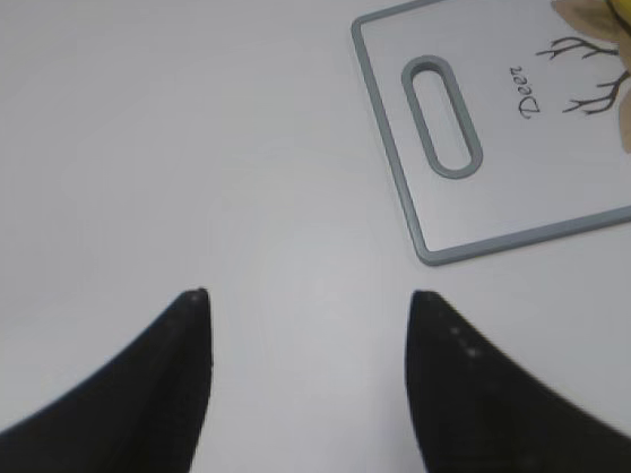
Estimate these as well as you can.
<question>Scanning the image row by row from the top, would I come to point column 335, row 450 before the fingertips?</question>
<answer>No.</answer>
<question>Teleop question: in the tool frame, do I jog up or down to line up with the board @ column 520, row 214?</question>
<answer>Go down.</answer>
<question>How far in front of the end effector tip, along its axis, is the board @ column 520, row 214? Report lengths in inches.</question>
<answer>10.3 inches from the fingertips.</answer>
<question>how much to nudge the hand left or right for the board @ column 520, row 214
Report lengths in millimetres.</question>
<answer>Around 154 millimetres right.</answer>
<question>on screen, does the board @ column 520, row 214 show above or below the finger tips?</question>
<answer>The board @ column 520, row 214 appears above the finger tips in the image.</answer>
